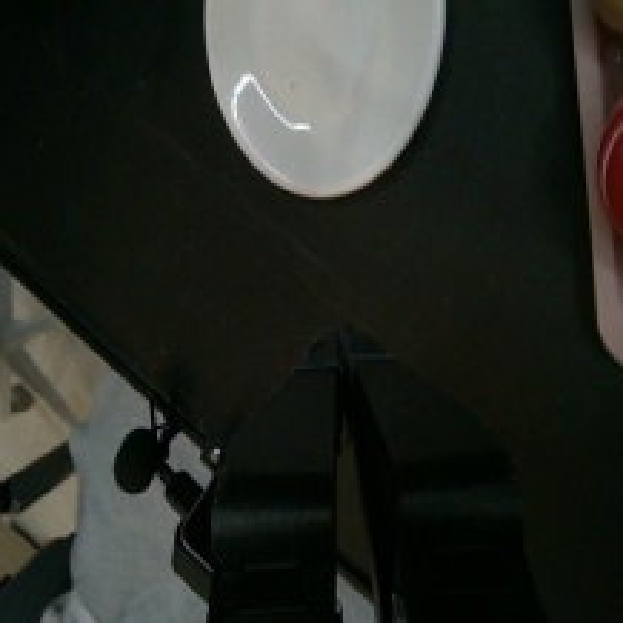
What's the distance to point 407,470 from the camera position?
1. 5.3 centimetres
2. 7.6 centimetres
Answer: 2
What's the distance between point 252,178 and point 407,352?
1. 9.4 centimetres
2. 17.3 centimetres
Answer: 1
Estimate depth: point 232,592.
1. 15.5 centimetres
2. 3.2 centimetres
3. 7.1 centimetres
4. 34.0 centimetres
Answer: 3
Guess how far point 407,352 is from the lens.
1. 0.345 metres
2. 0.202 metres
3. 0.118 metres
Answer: 2
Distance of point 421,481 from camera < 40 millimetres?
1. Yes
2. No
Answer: 2
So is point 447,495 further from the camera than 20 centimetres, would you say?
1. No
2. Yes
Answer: 1
